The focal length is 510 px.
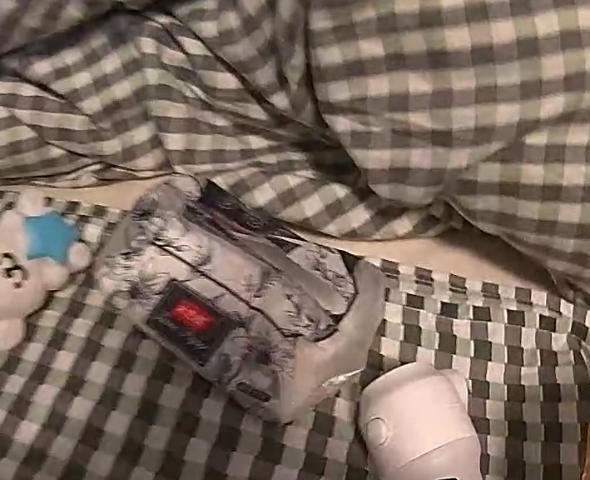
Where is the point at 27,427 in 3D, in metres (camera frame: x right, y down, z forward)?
(-0.117, 0.080, 0.193)

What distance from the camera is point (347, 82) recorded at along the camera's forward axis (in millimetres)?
237

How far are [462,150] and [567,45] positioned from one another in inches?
2.79

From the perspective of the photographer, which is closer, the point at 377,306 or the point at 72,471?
the point at 72,471

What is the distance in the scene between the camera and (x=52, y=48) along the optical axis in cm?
27.3

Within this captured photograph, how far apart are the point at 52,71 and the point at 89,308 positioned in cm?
14.9

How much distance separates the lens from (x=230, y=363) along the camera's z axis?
0.697 feet

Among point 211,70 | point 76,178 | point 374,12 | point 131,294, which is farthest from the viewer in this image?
point 76,178

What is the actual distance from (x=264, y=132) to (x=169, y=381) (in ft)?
0.519

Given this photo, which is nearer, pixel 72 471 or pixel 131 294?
pixel 72 471

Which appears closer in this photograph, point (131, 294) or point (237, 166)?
point (131, 294)

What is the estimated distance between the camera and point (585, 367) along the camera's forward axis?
0.227 metres

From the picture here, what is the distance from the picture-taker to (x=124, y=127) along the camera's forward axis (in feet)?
0.992

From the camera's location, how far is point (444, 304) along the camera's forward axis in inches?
10.15

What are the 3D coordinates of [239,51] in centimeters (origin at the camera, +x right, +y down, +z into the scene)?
(-2.6, -10.1, 25.9)

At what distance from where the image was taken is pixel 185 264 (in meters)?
0.237

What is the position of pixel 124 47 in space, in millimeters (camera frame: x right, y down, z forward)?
(-94, -116, 275)

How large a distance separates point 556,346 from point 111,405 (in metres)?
0.222

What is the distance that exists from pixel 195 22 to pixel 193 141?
0.225ft

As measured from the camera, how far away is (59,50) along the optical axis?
0.274 m

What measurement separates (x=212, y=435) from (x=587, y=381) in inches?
7.29

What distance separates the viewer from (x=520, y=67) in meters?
0.197

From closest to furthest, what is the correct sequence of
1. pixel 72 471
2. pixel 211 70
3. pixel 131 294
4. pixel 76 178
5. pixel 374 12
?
pixel 72 471 < pixel 374 12 < pixel 131 294 < pixel 211 70 < pixel 76 178
